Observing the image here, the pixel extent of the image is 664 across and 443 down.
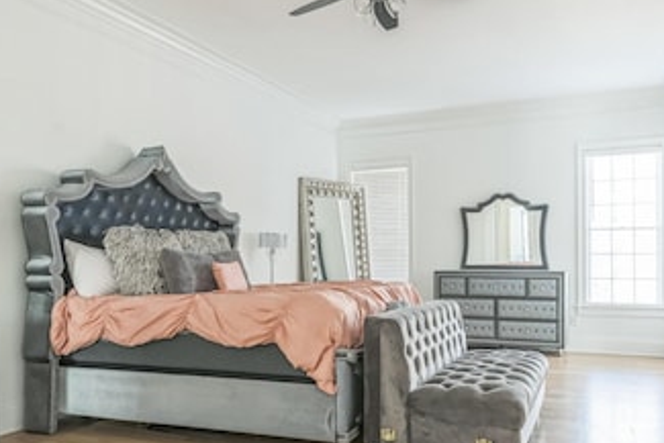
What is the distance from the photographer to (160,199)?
4885 millimetres

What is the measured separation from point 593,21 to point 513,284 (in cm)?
289

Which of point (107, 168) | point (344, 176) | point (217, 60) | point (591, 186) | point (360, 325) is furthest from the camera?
point (344, 176)

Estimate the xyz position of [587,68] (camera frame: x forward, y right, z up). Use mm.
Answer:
(5856, 2451, 1449)

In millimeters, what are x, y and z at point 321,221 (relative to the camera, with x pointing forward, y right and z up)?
(7261, -112, -21)

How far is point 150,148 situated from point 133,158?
146mm

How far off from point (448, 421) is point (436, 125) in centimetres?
521

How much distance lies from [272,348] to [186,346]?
22.6 inches

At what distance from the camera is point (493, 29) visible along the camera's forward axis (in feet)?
16.1

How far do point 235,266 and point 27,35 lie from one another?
207 centimetres

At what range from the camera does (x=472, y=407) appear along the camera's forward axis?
2.86m

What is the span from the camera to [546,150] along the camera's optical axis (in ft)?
22.9

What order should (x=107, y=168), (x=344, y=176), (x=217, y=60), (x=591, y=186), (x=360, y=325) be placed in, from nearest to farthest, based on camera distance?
(x=360, y=325) < (x=107, y=168) < (x=217, y=60) < (x=591, y=186) < (x=344, y=176)

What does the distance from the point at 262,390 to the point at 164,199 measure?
7.21 ft

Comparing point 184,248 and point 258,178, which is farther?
point 258,178

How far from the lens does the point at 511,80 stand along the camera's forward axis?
628 cm

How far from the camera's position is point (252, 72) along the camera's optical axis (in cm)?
619

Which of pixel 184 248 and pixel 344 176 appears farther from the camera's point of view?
pixel 344 176

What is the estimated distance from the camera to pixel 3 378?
12.4 feet

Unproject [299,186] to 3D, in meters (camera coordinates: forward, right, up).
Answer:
(7.12, -0.37, 0.38)

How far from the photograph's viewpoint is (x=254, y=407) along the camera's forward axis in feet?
10.8

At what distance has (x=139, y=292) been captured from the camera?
4.09m

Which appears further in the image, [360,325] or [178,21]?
[178,21]
